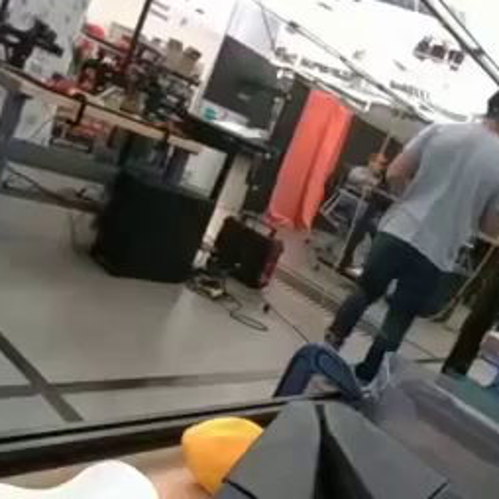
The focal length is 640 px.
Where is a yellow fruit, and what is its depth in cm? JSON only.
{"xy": [219, 439], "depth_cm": 43.2}
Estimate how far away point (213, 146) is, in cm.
417.8
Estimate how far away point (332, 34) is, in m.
5.086
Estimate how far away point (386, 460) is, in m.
0.079
